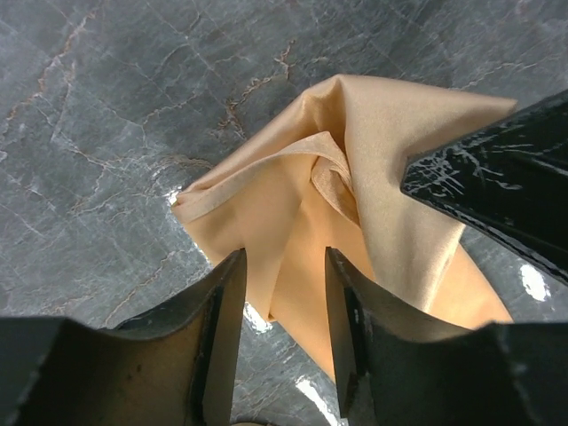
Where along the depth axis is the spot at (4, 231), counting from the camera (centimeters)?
approximately 16.2 cm
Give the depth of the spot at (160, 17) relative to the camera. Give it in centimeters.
approximately 14.2 cm
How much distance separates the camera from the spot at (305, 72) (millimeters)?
approximately 154 mm
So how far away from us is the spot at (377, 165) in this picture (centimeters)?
approximately 13.2 cm
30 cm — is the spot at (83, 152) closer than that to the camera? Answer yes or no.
yes
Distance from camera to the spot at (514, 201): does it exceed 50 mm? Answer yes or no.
yes
